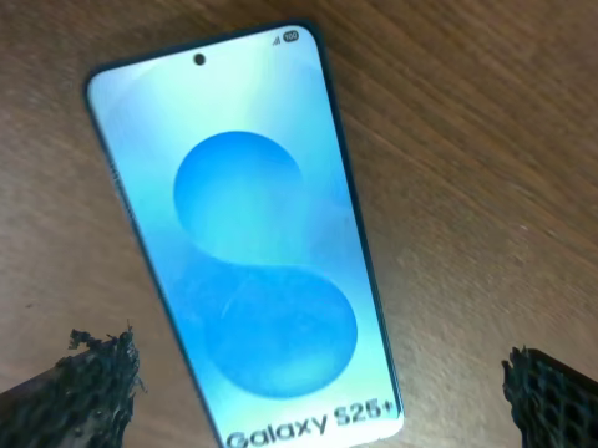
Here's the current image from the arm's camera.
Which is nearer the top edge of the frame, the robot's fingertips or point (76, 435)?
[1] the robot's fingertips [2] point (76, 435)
1
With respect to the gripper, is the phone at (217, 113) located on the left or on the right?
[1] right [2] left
2
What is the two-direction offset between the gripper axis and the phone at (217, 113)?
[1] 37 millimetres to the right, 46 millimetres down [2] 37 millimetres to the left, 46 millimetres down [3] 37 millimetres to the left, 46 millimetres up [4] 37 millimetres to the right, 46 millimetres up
3
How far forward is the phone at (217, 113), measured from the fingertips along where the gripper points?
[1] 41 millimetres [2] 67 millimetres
2
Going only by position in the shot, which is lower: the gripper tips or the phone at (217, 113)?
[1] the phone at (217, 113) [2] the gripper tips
2
